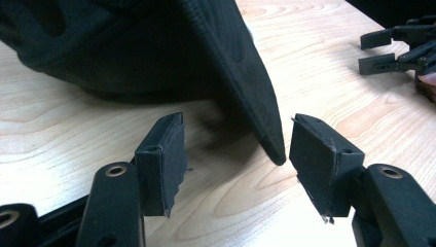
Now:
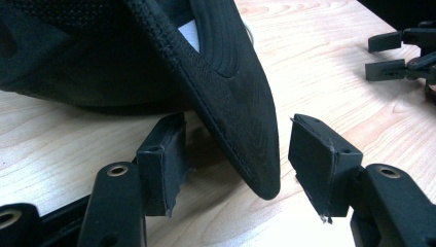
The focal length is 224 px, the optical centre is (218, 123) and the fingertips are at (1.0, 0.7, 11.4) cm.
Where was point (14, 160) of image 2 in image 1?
[42, 143]
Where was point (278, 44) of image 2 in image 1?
[276, 42]
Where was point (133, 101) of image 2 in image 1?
[150, 87]
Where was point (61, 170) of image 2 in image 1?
[84, 152]
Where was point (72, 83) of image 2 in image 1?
[105, 62]
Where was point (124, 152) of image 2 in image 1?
[140, 137]
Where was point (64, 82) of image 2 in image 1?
[98, 61]
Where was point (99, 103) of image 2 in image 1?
[120, 88]
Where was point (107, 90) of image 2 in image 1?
[131, 72]
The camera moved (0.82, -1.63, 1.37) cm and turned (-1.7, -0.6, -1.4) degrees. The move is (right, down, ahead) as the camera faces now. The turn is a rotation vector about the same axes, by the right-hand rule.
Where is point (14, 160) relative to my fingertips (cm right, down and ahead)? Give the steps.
Match in image 1: (42, 143)
Lens distortion: small
With the camera's turn undone = (42, 143) rotated by (1.7, 0.6, 1.4) degrees = (46, 132)
Parallax in x = 46 - 14 = 32 px
Pixels from centre = 46 - 218 = -172 px
Depth = (focal length × move right - pixels from centre × move ahead) / parallax = (224 × 0.82 - (-172) × 1.37) / 32 = (183.68 - (-235.64)) / 32 = 419.32 / 32 = 13.1 cm
Right of the camera = (x - centre x) × depth / focal length = (14 - 218) × 13.1 / 224 = -11.9 cm
Down from the camera = (y - centre y) × depth / focal length = (160 - 123) × 13.1 / 224 = 2.2 cm
Offset = (right, down, depth) - fingertips = (-11.9, 2.2, 13.1) - (1.0, 0.7, 11.4) = (-12.9, 1.5, 1.7) cm
If I closed now, would that point be between the fingertips? no
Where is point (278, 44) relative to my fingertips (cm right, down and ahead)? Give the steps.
Match in image 1: (276, 42)
Lens distortion: small
With the camera's turn undone = (276, 42) rotated by (1.7, 0.6, 1.4) degrees = (281, 36)
Parallax in y = 36 - 44 = -8 px, too small to triangulate
Depth by eye ≈ 28.5 cm
Right of the camera = (x - centre x) × depth / focal length = (278 - 218) × 28.5 / 224 = 7.6 cm
Down from the camera = (y - centre y) × depth / focal length = (44 - 123) × 28.5 / 224 = -10.1 cm
Offset = (right, down, depth) - fingertips = (7.6, -10.1, 28.5) - (1.0, 0.7, 11.4) = (6.6, -10.8, 17.1) cm
If I closed now, would that point be between the fingertips? no
